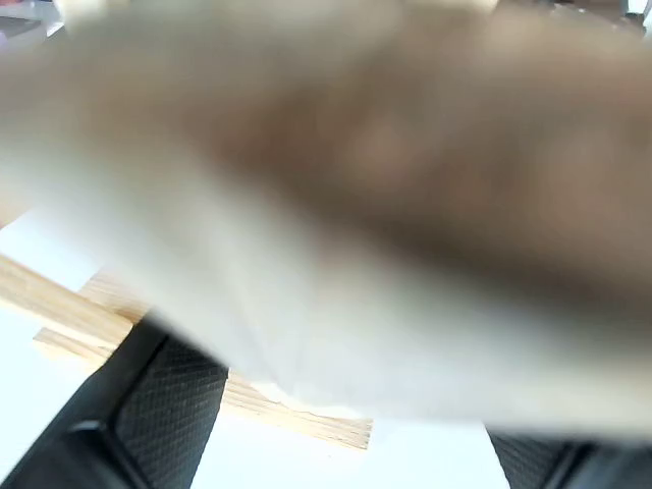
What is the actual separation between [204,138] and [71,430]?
2.48 inches

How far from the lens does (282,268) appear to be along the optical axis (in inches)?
3.49

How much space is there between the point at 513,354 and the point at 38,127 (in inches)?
4.96

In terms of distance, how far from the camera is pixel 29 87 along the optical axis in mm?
77

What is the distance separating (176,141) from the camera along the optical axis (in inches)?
2.60

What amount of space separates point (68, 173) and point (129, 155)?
0.017 metres

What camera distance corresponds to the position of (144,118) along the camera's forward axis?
0.222 feet

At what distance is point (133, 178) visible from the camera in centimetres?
6.4

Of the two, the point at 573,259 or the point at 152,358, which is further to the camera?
the point at 573,259

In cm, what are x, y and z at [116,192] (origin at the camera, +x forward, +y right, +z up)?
(6.4, -4.6, 1.5)

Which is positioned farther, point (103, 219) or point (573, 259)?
point (573, 259)

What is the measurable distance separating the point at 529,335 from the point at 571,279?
0.018 metres

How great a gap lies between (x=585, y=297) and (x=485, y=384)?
3.0 cm

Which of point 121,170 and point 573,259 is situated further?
point 573,259

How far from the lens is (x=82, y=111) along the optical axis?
71 millimetres

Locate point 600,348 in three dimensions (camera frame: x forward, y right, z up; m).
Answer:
(0.072, 0.061, -0.019)

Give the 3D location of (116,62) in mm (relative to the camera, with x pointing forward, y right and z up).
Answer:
(75, -54, 50)

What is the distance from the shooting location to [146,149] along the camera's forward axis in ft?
0.215

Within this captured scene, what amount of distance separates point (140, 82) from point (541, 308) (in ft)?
0.354

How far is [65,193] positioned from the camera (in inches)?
2.73

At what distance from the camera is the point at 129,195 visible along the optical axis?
6.3 cm
